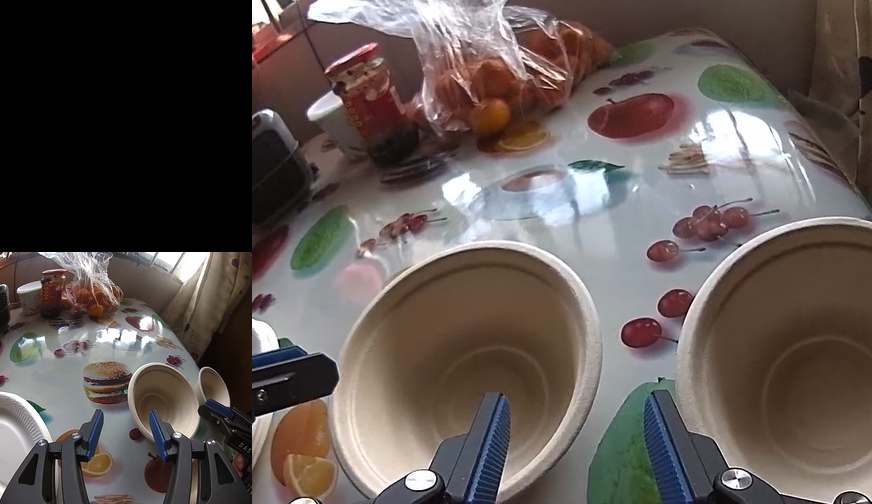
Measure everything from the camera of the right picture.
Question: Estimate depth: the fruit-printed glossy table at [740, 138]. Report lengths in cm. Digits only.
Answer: 29.0

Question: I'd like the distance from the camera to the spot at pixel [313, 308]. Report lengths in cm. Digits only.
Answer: 29.1

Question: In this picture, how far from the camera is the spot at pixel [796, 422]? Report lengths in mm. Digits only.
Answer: 144

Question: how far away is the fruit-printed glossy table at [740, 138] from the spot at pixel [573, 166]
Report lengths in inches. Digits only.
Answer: 5.4

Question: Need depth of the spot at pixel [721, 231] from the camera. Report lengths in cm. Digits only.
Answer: 23.5

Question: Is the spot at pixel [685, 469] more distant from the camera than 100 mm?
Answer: No

